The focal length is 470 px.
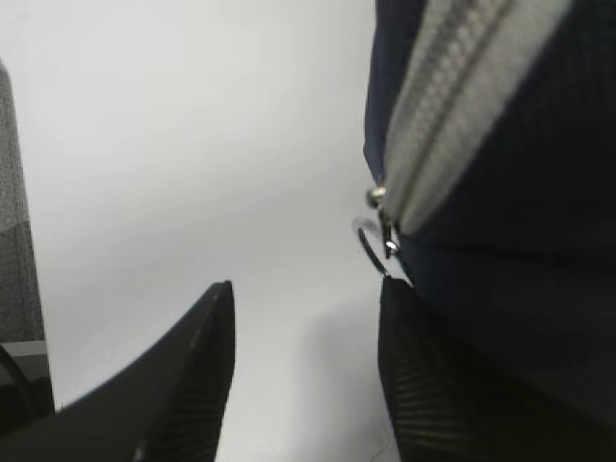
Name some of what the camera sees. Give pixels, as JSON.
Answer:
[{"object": "lunch bag", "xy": [500, 290]}]

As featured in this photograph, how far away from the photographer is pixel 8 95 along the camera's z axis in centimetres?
26.7

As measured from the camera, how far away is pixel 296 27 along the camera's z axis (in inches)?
10.46

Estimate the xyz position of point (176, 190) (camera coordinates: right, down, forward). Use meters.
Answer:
(-0.065, -0.011, 0.228)

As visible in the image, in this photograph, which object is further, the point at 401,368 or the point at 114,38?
the point at 114,38

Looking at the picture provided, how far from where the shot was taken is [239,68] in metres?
0.257

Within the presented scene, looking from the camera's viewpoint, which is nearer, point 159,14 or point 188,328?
point 188,328

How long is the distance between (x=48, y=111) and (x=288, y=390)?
0.200 meters

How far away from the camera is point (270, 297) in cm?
19.9

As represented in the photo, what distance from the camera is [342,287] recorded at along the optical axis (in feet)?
0.646

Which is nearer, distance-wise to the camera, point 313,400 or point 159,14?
point 313,400

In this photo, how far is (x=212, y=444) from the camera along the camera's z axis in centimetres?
9.6

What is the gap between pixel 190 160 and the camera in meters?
0.235

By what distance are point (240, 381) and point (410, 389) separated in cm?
11.0

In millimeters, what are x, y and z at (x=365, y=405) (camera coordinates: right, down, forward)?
(20, 71, 176)

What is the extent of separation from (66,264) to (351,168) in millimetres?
138

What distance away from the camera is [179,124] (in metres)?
0.245

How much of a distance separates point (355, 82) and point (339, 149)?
41mm
